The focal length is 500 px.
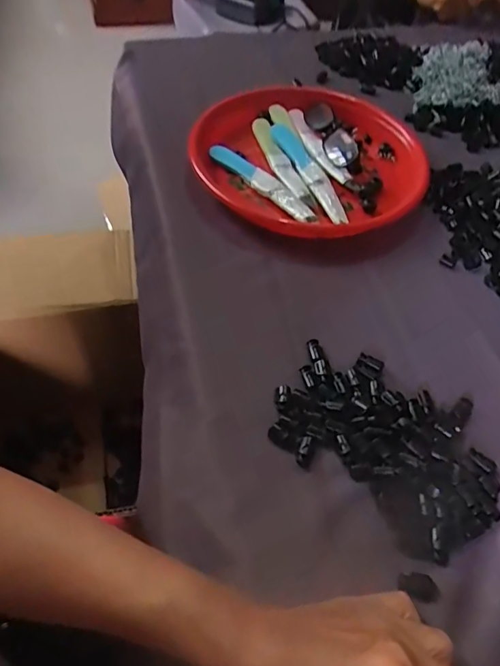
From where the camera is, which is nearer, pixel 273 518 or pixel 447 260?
pixel 273 518

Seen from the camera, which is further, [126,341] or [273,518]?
[126,341]

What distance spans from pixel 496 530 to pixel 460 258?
0.267m

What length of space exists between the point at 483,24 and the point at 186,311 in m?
0.878

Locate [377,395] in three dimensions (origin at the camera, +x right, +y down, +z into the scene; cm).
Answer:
(9.9, 4.9, 39.3)

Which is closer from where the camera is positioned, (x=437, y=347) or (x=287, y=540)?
(x=287, y=540)

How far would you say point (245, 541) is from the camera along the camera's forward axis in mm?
329

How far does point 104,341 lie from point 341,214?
41.8 cm

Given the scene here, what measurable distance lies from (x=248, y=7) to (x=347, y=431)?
4.653 feet

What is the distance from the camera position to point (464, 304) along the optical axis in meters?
0.514

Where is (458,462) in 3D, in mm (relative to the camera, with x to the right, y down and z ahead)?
(150, 93, 364)

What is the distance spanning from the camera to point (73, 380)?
2.661 ft

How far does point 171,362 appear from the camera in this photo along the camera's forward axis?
0.432 metres

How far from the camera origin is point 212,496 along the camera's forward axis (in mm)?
350

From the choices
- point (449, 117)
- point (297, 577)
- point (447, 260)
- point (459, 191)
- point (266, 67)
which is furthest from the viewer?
point (266, 67)

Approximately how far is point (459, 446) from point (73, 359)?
1.952ft

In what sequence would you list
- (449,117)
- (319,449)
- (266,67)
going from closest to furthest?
(319,449) → (449,117) → (266,67)

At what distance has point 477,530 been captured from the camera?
33.8 centimetres

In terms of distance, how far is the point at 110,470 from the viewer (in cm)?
88.0

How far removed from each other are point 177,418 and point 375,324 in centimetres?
22.3

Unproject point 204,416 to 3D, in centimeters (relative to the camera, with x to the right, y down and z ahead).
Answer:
(-3.5, 6.3, 38.4)

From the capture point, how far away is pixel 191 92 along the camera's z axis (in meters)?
0.829

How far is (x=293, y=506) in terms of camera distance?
34.4 cm
